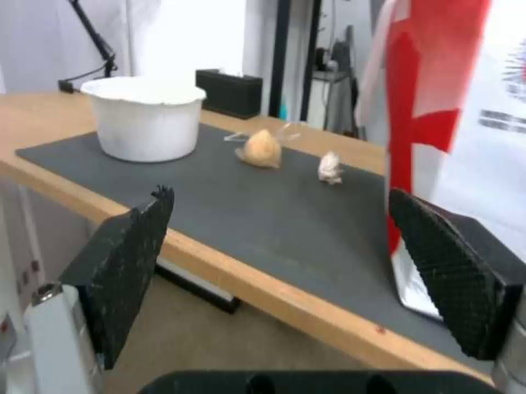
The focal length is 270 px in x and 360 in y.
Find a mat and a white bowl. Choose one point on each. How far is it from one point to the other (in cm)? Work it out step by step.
Mat: at (246, 208), depth ~ 41.9 cm
White bowl: at (146, 117), depth ~ 45.4 cm
Difference in the image plane ~ 21.0 cm
Depth difference = 45.4 - 41.9 = 3.5 cm
Total distance = sqrt(difference in the image plane**2 + depth difference**2) = sqrt(21.0**2 + 3.5**2) = 21.3 cm
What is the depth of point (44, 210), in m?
1.068
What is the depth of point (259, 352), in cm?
119.8
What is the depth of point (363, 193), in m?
0.508
